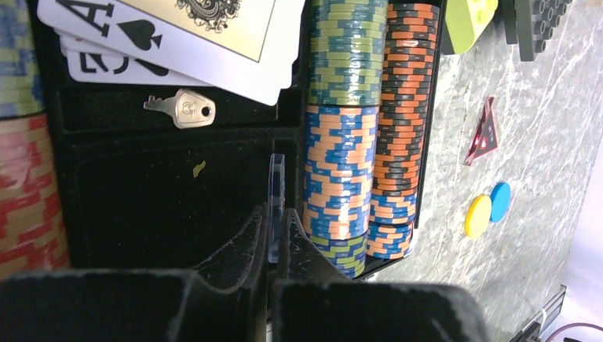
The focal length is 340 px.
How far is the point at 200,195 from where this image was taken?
0.522ft

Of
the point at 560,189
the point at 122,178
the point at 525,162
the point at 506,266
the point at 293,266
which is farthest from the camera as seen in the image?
the point at 560,189

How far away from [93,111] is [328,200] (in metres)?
0.108

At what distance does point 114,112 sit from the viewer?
12.1cm

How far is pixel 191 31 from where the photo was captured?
0.399 ft

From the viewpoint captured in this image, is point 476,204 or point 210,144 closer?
point 210,144

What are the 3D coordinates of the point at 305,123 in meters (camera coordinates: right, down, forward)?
(0.002, -0.023, 0.168)

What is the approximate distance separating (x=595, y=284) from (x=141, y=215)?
0.978 m

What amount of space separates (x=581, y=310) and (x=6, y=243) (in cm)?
105.3

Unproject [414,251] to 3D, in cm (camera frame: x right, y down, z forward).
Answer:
(10.5, 7.6, 31.9)

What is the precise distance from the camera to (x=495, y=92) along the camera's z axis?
1.155 ft

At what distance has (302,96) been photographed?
163 mm

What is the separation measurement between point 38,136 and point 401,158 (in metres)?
0.164

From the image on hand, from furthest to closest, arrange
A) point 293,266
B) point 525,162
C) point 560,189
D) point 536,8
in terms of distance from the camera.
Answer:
point 560,189, point 525,162, point 536,8, point 293,266

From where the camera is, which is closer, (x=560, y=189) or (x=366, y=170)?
(x=366, y=170)

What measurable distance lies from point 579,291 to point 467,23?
84.6cm

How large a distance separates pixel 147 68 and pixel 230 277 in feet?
0.271

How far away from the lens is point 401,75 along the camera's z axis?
0.593ft

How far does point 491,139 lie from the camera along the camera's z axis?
356 mm

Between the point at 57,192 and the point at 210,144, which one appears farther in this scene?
the point at 210,144

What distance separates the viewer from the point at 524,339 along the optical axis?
0.651 metres

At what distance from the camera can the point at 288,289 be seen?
3.3cm

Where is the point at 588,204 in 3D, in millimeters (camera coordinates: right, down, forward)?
(630, 74, 752)
